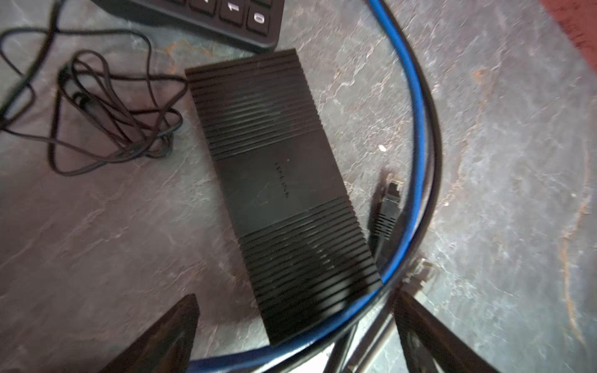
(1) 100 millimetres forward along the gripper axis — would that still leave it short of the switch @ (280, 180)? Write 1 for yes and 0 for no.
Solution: 0
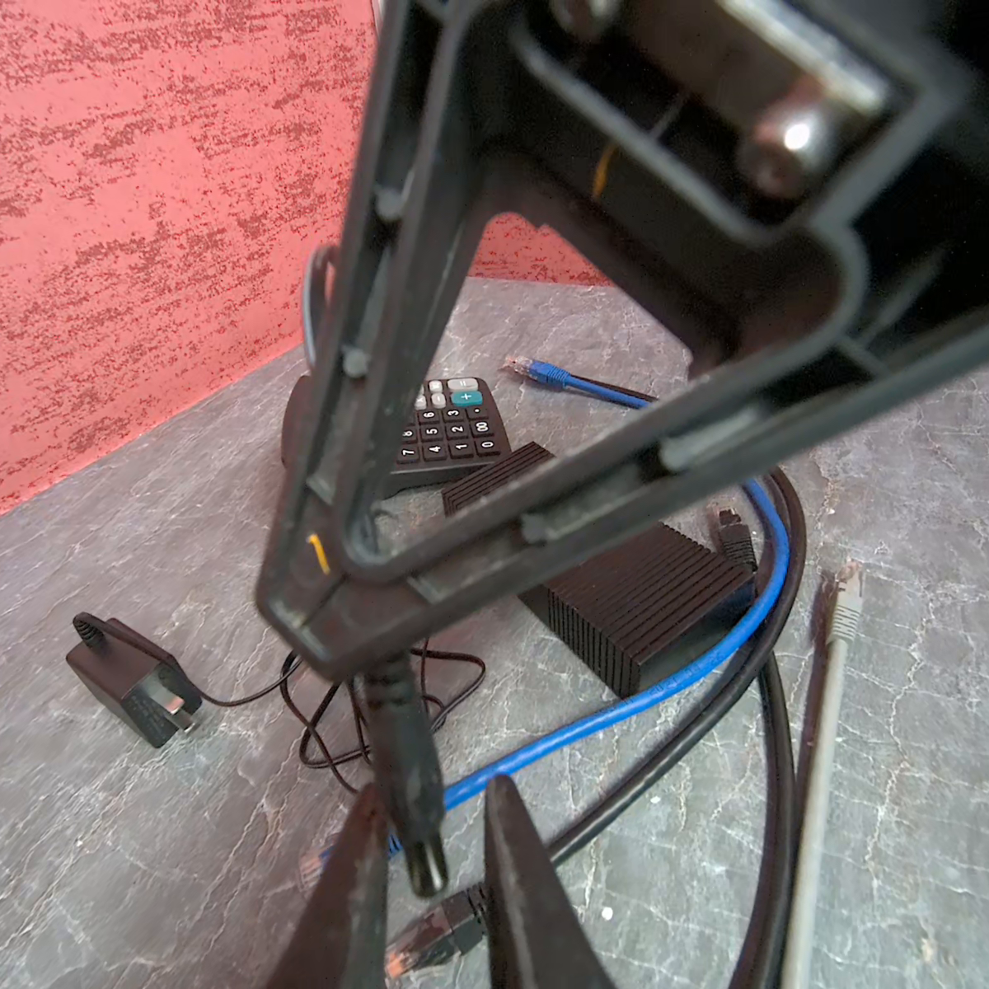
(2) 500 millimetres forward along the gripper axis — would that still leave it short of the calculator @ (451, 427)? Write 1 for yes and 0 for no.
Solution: 0
